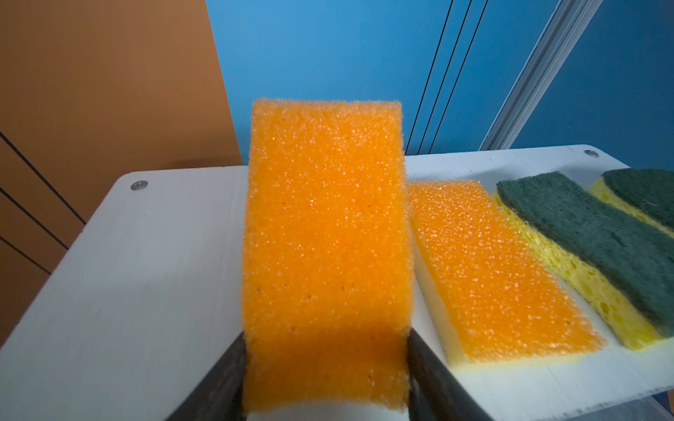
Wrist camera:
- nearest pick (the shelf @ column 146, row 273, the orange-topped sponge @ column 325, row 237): orange-topped sponge
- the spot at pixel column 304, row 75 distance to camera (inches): 12.0
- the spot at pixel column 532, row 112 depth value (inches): 20.3
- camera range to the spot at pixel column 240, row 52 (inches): 10.3
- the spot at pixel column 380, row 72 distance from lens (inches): 13.8
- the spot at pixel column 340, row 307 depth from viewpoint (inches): 3.4
